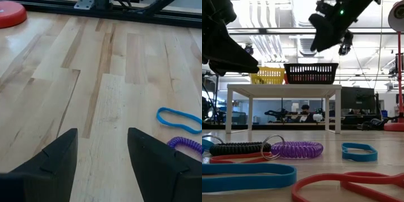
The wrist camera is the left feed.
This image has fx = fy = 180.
[request] The purple coil at x=193, y=146 — left of the gripper or not? (Y/N)
[reply] N
[request] Can you tell how far the purple coil at x=193, y=146 is from the camera, in cm?
[reply] 24.3
[request] Tell me whether the purple coil at x=193, y=146 is above or below the gripper axis in the wrist view, and how far. (Unit: cm)
[reply] down 8.4
